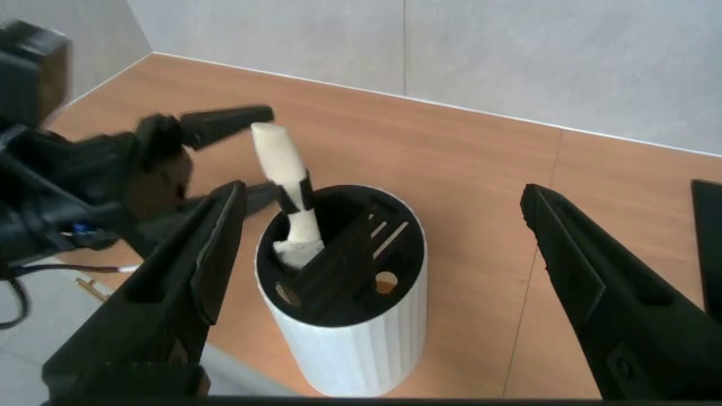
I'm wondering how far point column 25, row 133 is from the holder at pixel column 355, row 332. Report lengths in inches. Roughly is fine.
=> around 10 inches
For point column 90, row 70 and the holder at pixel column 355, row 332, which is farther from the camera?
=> point column 90, row 70
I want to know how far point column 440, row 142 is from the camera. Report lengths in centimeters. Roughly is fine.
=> around 68 centimeters
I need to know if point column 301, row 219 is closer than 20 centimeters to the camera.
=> no
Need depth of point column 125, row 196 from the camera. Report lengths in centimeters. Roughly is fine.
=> around 23 centimeters
